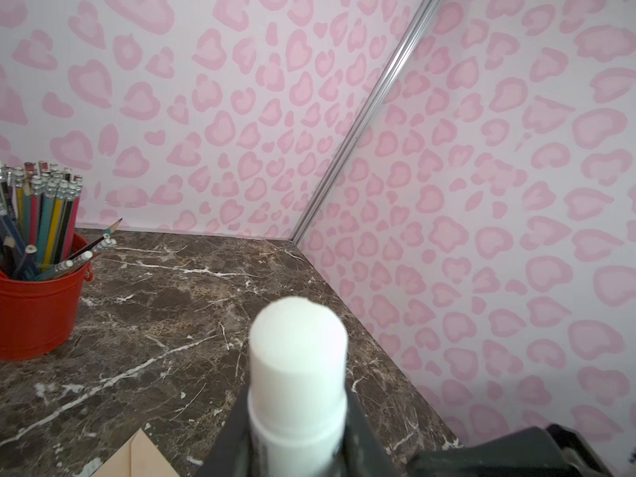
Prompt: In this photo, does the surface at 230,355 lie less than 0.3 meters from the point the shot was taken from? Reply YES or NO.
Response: NO

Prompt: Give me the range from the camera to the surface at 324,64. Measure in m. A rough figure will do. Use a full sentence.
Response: The surface at 324,64 lies at roughly 0.65 meters from the camera.

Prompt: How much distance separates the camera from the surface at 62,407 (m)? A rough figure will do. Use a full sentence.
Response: Along the camera's viewing axis, the surface at 62,407 is 0.26 meters out.

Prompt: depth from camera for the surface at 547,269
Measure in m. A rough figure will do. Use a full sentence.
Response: Relative to the camera, the surface at 547,269 sits at a depth of 0.60 meters.

